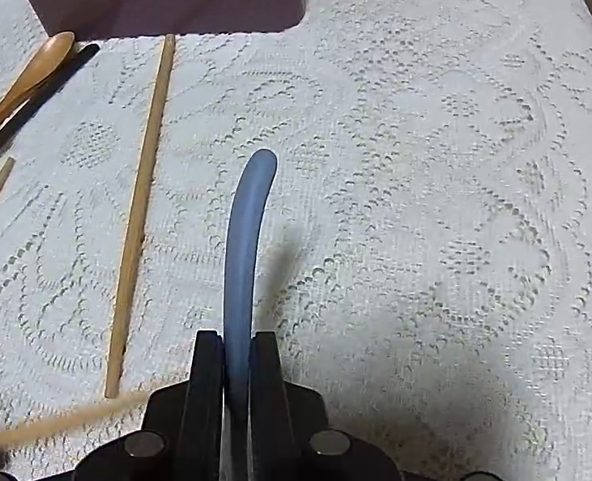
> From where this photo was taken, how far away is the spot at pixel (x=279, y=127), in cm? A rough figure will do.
22 centimeters
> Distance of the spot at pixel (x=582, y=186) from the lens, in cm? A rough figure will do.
18 centimeters
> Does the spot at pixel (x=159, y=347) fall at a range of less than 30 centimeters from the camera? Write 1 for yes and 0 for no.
1
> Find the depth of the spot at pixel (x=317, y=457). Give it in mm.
77 millimeters
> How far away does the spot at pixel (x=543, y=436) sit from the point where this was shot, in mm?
134 millimeters
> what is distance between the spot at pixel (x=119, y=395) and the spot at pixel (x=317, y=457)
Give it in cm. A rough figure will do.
10 centimeters
